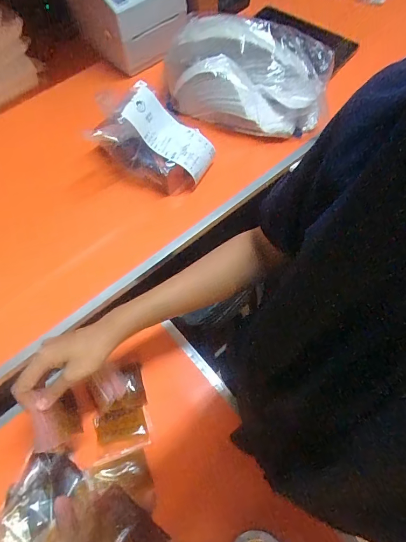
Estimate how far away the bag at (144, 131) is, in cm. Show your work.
Endpoints: (113, 108), (197, 184)
Actual size ≈ 20.0 cm
Size in pixels = √((197 - 113)² + (184 - 108)²) = 113 px
Focal length ≈ 360 px
Depth = focal length · actual size / size in pixels = 360 · 20.0 / 113 = 63.7 cm
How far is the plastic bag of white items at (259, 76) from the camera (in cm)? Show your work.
Endpoints: (164, 71), (332, 71)
Actual size ≈ 32.4 cm
Size in pixels = 332 - 164 = 168 px
Depth = focal length · actual size / size in pixels = 360 · 32.4 / 168 = 69.4 cm
